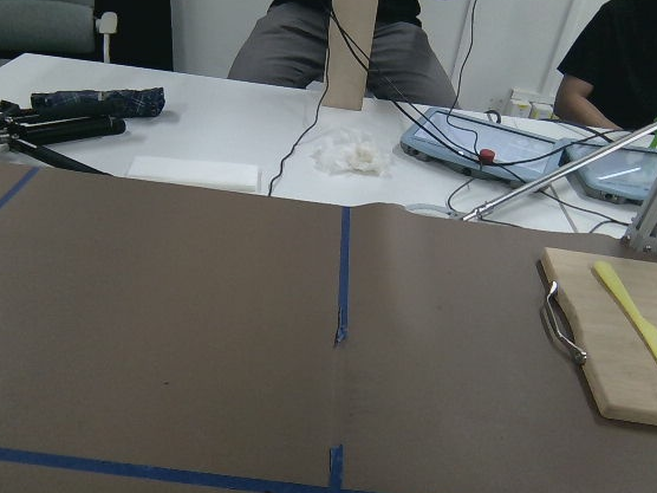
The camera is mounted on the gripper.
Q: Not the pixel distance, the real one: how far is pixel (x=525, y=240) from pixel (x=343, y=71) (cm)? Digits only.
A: 67.8
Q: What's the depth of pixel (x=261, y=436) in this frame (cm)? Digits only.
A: 42.3
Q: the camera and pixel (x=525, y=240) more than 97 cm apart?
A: No
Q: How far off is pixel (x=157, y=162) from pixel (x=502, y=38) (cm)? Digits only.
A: 197.8
